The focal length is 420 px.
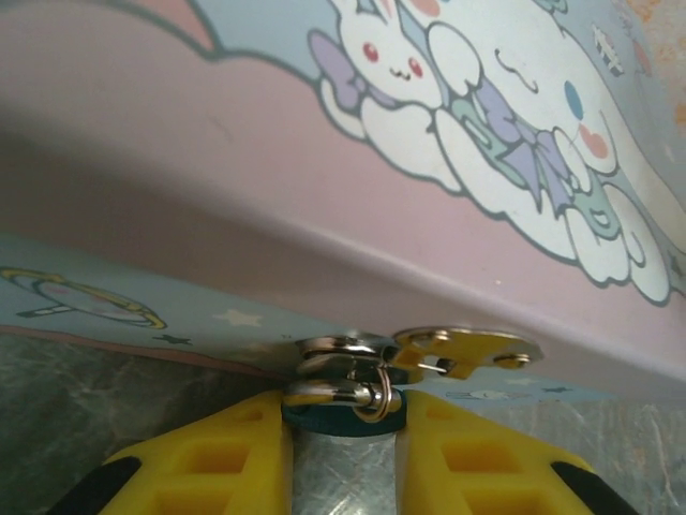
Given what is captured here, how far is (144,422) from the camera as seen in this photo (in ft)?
0.279

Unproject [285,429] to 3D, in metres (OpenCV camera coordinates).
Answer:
(-0.010, 0.033, 0.082)

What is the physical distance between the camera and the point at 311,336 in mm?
67

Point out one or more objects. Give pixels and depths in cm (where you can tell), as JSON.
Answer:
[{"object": "thin wire ring", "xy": [377, 395]}, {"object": "padlock", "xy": [342, 416], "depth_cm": 8.1}, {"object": "tin", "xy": [322, 160], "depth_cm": 3.8}]

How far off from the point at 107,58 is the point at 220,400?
0.263ft

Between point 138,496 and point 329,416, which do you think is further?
point 329,416

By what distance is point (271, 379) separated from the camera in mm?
102

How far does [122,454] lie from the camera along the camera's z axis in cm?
6.6

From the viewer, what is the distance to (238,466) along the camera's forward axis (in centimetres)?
7.0

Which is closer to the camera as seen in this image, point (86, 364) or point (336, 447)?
point (86, 364)

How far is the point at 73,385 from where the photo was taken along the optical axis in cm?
8.0

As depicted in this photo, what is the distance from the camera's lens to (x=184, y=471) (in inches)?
2.62

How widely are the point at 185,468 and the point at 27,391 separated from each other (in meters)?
0.034

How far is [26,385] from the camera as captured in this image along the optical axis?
3.00 inches

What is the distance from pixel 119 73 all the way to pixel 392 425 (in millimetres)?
74

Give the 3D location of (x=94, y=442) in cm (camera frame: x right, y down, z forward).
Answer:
(-4.6, 3.5, 7.9)

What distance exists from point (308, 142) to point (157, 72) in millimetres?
13

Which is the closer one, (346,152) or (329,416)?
(346,152)
